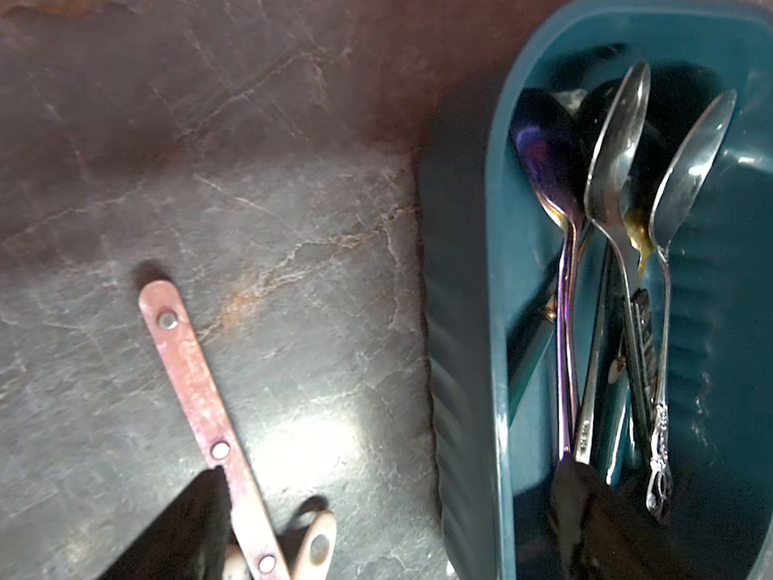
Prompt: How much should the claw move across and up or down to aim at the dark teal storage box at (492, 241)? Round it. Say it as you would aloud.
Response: right: three centimetres, then up: three centimetres

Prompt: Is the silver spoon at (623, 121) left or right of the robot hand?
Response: right

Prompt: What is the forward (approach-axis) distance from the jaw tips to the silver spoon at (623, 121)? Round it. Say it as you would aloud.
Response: eleven centimetres

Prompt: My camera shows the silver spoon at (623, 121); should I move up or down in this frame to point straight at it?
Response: up

